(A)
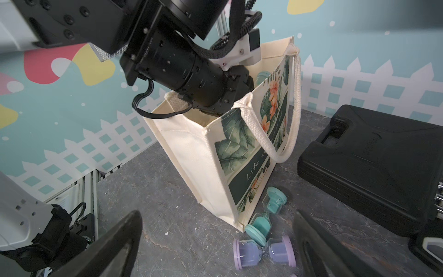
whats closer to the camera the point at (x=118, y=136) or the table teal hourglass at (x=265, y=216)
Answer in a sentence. Of the two, the point at (x=118, y=136) and the table teal hourglass at (x=265, y=216), the one nearest the camera is the table teal hourglass at (x=265, y=216).
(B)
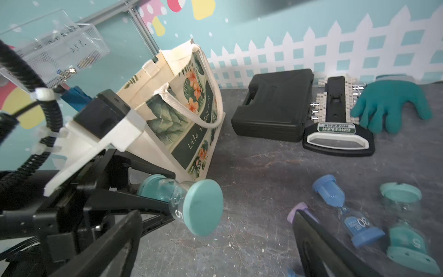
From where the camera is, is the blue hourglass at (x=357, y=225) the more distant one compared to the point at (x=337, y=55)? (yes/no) No.
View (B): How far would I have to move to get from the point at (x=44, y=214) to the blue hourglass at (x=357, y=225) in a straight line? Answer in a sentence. The segment joining the point at (x=44, y=214) and the blue hourglass at (x=357, y=225) has a length of 36.2 cm.
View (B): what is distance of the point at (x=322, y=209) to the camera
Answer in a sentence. In camera coordinates, the point at (x=322, y=209) has a depth of 29.1 cm.
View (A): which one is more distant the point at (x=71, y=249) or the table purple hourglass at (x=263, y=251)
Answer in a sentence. Depth comparison of the point at (x=71, y=249) and the table purple hourglass at (x=263, y=251): the farther is the point at (x=71, y=249).
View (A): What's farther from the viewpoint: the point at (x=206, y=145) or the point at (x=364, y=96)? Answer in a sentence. In terms of distance to the camera, between the point at (x=206, y=145) and the point at (x=364, y=96) the larger belongs to the point at (x=364, y=96).
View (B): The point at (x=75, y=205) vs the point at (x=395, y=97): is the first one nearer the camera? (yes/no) Yes.
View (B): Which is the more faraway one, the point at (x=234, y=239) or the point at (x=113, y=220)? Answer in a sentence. Of the two, the point at (x=234, y=239) and the point at (x=113, y=220), the farther is the point at (x=234, y=239).
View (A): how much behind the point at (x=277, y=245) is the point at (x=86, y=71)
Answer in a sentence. Depth-wise, the point at (x=86, y=71) exceeds the point at (x=277, y=245) by 21.5 cm.
